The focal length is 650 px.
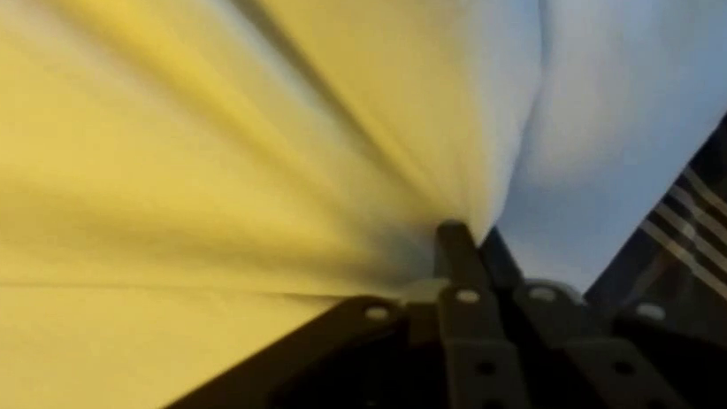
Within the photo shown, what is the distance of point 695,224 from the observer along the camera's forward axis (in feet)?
1.054

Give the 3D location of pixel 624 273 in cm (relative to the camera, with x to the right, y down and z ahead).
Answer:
(13.1, 3.5, 32.9)

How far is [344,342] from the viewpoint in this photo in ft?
0.363

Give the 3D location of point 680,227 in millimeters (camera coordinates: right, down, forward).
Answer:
(155, 11, 322)

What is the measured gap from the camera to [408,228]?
0.575 ft

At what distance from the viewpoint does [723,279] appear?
33.0 centimetres

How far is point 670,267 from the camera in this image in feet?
1.079

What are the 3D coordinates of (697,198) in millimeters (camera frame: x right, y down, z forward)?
(160, -3, 317)

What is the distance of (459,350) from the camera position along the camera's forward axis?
10.2 centimetres

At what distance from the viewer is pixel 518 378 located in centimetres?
9.6

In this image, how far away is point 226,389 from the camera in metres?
0.098

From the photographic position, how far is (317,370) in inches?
4.06
